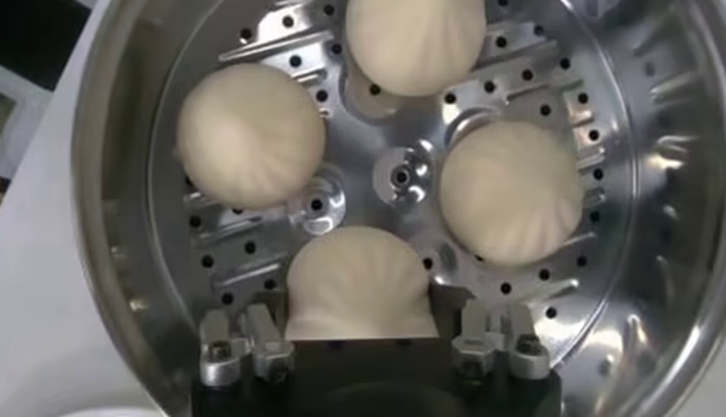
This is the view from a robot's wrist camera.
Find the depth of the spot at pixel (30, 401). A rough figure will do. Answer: Depth: 39 cm.
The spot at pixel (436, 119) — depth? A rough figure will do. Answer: 27 cm or so.
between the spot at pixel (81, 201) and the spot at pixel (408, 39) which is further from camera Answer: The spot at pixel (408, 39), I'd say.
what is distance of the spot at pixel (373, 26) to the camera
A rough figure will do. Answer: The camera is 23 cm from the spot at pixel (373, 26).
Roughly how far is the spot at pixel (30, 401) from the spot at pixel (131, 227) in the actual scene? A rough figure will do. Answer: That's roughly 28 cm.
